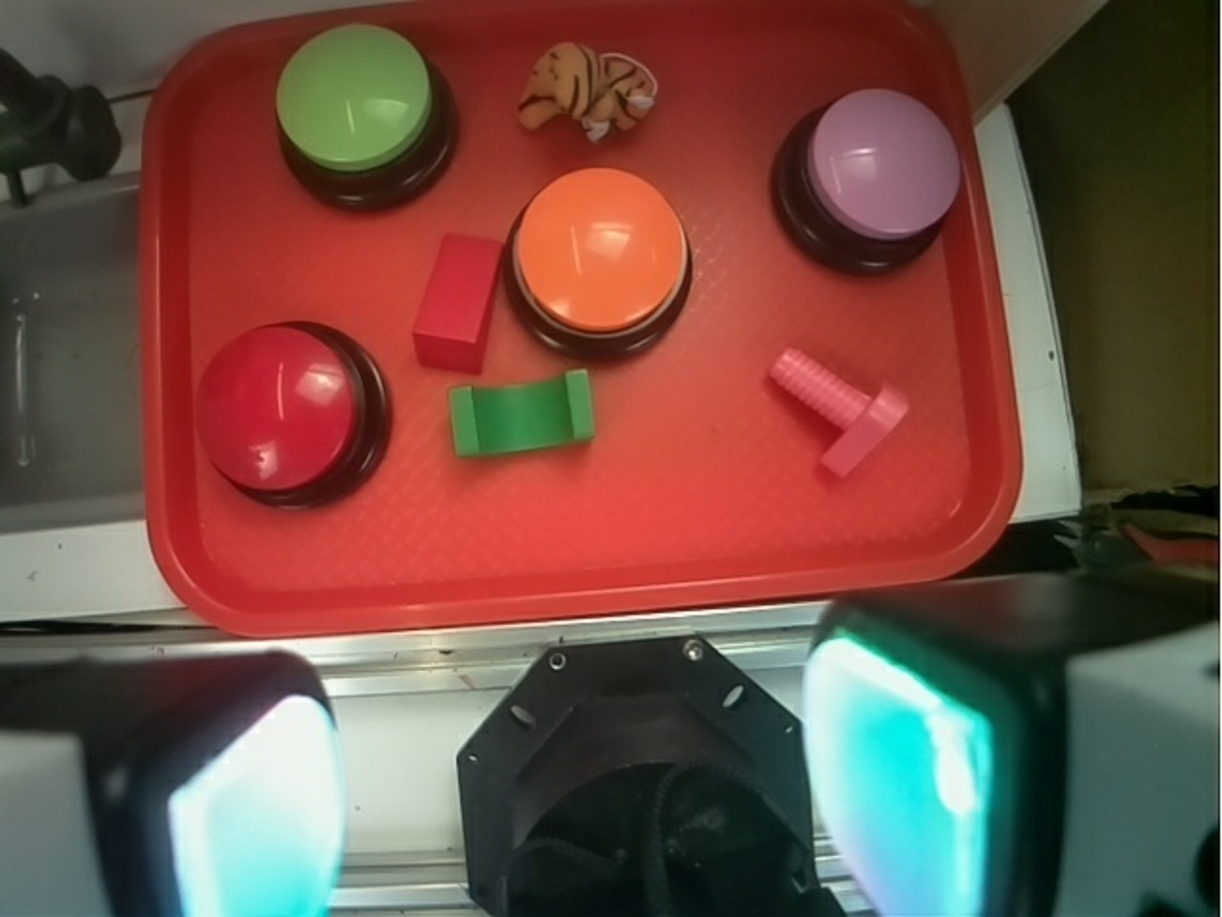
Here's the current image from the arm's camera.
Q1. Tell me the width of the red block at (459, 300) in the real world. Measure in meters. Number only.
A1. 0.031

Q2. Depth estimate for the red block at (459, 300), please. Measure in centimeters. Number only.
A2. 28.9

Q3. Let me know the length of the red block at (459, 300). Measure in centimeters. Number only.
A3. 6.4

